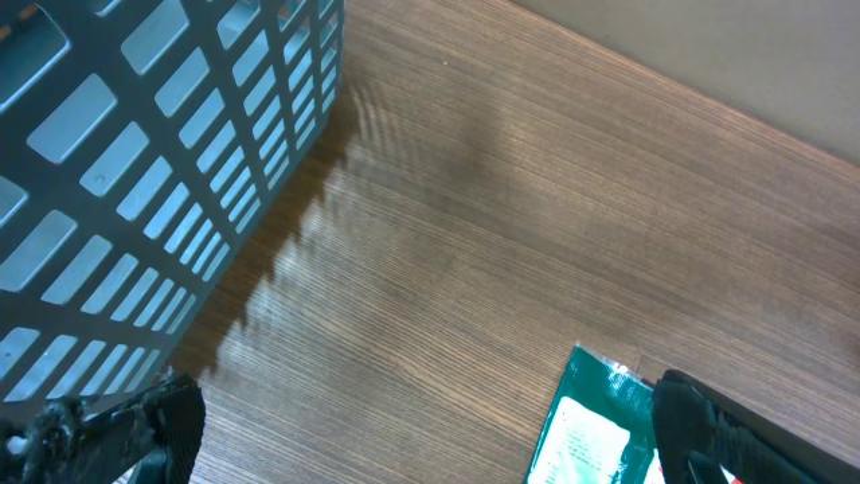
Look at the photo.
My fingers reach the green packet once I move 4 inches right, 7 inches down and 5 inches forward.
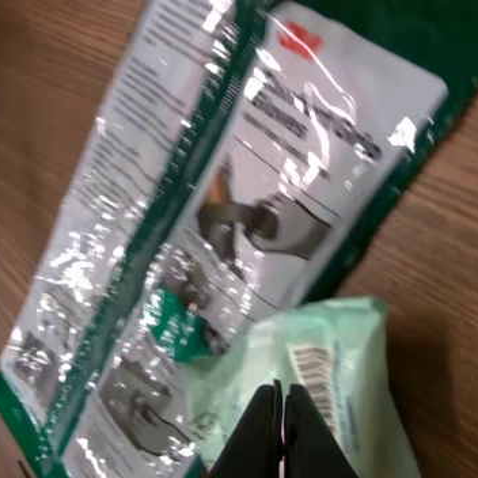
My fingers reach the package at pixel (284,103) once I move 0 inches right, 2 inches up and 3 inches forward.
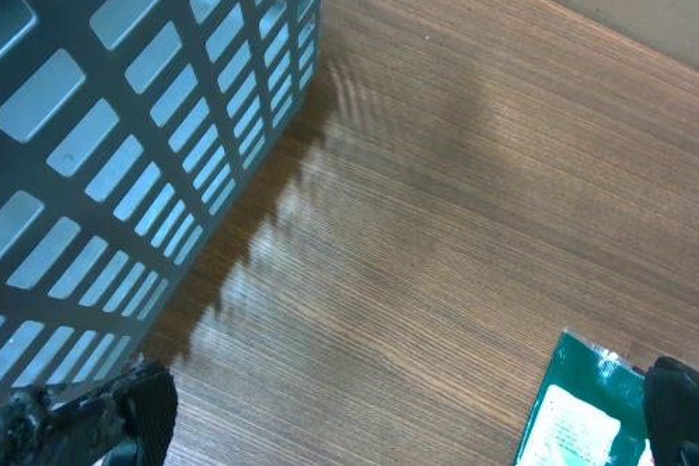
My fingers reach the green packet once I move 4 inches right, 7 inches down and 5 inches forward.
